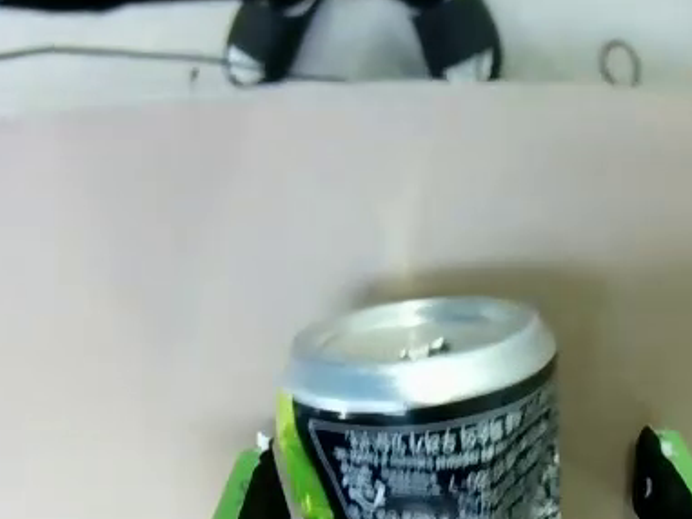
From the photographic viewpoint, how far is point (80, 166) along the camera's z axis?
166mm

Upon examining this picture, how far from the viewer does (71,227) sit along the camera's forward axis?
0.170 meters

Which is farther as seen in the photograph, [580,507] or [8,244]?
[8,244]

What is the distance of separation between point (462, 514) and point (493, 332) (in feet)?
0.103

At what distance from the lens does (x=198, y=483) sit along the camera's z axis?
0.172 m

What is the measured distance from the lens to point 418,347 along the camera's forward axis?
10.8cm

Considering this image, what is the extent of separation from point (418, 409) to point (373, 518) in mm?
23

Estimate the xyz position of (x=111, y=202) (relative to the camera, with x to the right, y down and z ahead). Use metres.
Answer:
(-0.061, -0.015, 0.165)

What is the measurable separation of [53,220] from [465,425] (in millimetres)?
127

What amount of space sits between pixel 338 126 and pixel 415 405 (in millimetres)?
68

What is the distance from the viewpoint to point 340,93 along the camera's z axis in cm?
14.4

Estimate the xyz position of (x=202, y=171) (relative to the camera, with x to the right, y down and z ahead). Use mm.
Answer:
(-34, -21, 156)

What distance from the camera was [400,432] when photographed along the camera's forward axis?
104 mm

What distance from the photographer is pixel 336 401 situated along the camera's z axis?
4.23 inches

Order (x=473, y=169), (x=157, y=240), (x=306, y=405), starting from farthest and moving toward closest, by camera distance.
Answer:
1. (x=157, y=240)
2. (x=473, y=169)
3. (x=306, y=405)

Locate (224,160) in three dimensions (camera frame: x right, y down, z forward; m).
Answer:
(-0.029, -0.023, 0.154)

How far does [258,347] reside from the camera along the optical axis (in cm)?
15.9

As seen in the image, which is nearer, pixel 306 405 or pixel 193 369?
pixel 306 405

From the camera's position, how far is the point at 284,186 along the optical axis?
0.150 metres

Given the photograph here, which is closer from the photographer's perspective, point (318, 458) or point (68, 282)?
point (318, 458)

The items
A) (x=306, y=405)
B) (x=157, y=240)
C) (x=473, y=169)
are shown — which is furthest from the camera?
(x=157, y=240)

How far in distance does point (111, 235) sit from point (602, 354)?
0.404 feet

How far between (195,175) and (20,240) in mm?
63
